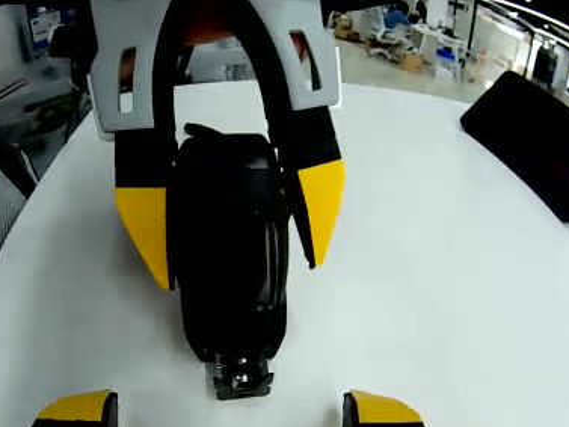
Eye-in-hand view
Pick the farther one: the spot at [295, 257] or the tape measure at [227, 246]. The spot at [295, 257]
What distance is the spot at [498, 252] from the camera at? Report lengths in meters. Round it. Approximately 0.22 meters
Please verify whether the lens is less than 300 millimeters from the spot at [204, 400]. Yep
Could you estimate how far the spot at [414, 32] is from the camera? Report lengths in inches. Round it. Approximately 132 inches
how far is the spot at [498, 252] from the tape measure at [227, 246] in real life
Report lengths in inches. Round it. Approximately 9 inches
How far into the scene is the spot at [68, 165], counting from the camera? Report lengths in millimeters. Approximately 272 millimeters
